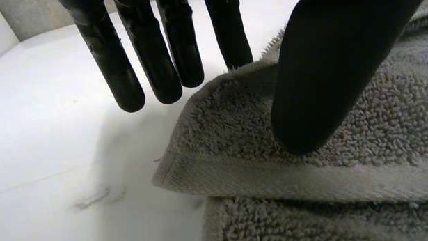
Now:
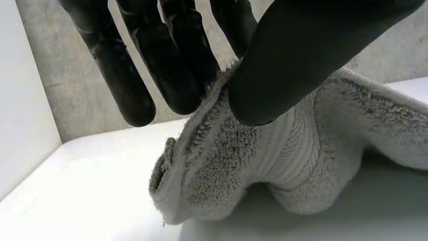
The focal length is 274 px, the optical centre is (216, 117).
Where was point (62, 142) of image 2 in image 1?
[19, 40]
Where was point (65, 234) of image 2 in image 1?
[16, 101]
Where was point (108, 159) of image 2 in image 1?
[69, 43]
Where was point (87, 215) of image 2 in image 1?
[42, 84]
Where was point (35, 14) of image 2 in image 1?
out of view
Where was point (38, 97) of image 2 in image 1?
out of view
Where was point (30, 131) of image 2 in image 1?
out of view
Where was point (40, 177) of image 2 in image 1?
out of view
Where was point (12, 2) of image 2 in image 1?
out of view
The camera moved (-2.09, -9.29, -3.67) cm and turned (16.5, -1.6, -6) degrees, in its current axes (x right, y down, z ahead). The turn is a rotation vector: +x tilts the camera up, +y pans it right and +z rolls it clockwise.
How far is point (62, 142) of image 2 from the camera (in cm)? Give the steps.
In image 1: (19, 40)
Lens distortion: small
With the camera's turn undone = (19, 40) rotated by (-16.5, 1.6, 6) degrees = (44, 103)
Disparity in y = 103 - 142 = -39 px
Pixels from centre = 103 - 117 = -14 px
Depth = (focal length × move down - pixels from centre × move ahead) / disparity = (274 × (-9.29) - (-14) × (-3.67)) / (-39) = (-2545.46 - 51.38) / (-39) = -2596.84 / (-39) = 66.6 cm
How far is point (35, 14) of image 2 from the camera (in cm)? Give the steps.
In image 1: out of view, so can't triangulate
Depth ≈ 59.0 cm
